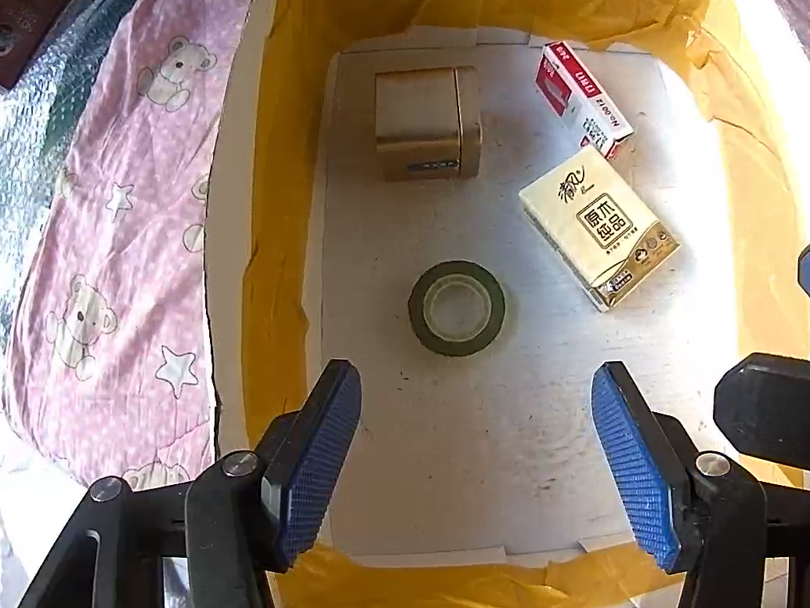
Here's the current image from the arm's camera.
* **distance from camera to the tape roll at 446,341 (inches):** 9.4
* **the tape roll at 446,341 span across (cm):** 5.0
